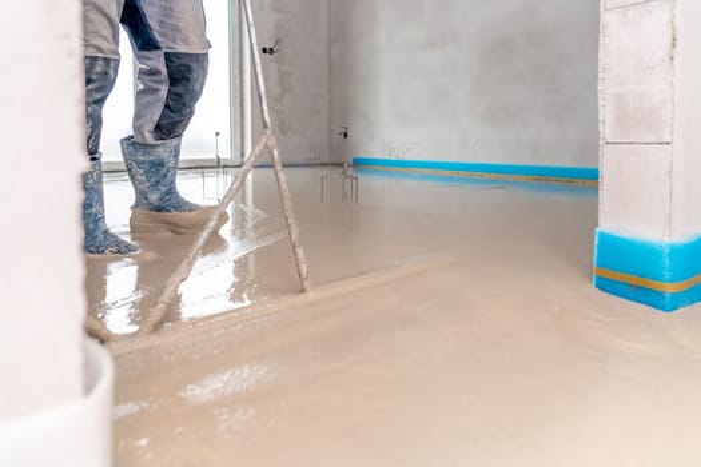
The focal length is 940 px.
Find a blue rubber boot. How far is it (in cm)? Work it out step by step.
Pixel: (160, 191)
Opposite edges: (130, 136), (183, 234)
Apparent size = √((183 − 130)² + (234 − 136)²) = 111 px
Physical size ≈ 42.3 cm
Distance = focal length × physical size ÷ apparent size = 940 × 42.3 ÷ 111 = 358.2 cm
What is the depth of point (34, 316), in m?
2.05
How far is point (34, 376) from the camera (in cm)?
205.0
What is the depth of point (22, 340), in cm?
204.6
